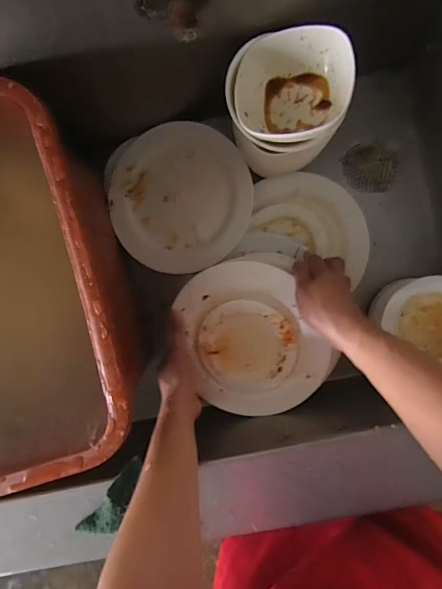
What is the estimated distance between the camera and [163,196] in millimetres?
679

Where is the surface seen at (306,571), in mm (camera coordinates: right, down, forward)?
(99, 322, 468)

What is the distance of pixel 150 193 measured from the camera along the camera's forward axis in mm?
682

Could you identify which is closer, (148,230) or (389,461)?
(389,461)

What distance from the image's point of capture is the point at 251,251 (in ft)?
2.14

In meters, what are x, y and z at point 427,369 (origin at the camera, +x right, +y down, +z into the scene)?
(0.204, 0.074, 0.397)

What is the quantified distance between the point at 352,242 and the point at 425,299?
14.9 centimetres

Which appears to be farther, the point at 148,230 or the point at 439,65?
the point at 148,230

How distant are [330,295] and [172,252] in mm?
291

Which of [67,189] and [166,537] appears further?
[67,189]

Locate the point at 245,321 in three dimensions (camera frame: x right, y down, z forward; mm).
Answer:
(36, 40, 600)

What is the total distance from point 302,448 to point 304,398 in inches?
4.17

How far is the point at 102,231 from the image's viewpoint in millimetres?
654

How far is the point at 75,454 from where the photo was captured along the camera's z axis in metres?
0.45

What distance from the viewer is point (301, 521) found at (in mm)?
526

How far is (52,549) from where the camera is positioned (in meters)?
0.55

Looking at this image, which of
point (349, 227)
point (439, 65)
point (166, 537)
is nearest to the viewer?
point (166, 537)

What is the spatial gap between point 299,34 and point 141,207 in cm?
34.9

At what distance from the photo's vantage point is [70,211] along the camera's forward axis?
433 mm

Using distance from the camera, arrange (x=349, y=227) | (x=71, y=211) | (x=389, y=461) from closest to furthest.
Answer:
1. (x=71, y=211)
2. (x=389, y=461)
3. (x=349, y=227)

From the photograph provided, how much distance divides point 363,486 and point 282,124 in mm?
469

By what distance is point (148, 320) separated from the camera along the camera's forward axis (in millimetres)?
699

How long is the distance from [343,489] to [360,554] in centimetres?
7.0
